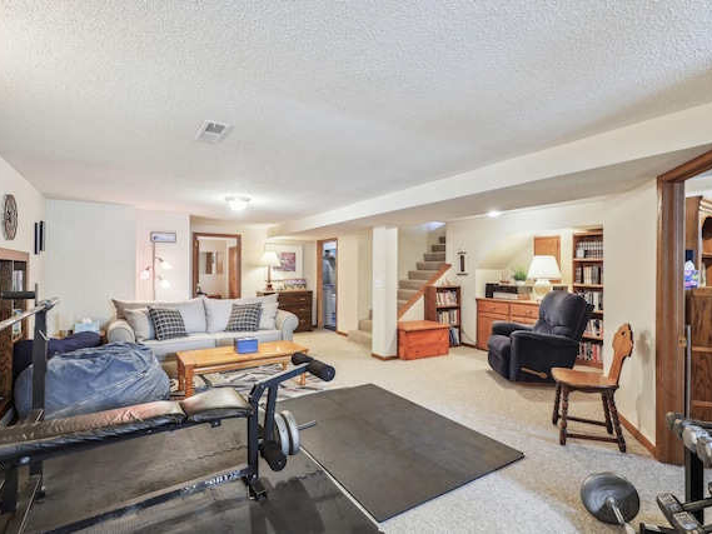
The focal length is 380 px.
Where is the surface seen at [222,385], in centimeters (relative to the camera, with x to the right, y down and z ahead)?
(-142, 126, 405)

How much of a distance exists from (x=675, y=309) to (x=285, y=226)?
18.7ft

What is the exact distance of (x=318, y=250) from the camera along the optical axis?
26.6 ft

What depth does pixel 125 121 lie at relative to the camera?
226 centimetres

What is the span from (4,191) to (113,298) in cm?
249

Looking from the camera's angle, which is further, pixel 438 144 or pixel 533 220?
pixel 533 220

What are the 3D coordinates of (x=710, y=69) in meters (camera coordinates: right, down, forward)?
(1.51, -0.84, 1.63)

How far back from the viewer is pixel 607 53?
4.98ft

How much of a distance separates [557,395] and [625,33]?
9.01ft

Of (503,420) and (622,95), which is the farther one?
(503,420)

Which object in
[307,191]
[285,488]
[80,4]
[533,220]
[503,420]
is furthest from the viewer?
[533,220]

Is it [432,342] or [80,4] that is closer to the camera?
[80,4]

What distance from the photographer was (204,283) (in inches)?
368

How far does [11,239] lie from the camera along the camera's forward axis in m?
3.25

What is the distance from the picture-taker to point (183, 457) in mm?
2661

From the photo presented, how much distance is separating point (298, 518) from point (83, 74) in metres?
2.38

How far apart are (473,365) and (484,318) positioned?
1206 millimetres

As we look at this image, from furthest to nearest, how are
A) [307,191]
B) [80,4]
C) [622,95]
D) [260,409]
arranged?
[307,191] > [260,409] > [622,95] > [80,4]

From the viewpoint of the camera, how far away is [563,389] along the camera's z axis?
114 inches

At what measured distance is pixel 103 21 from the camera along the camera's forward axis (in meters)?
1.34

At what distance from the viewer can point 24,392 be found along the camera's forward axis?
2.99m

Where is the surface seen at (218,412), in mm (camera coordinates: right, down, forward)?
(-734, 775, 2038)

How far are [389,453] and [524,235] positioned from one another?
4428 millimetres
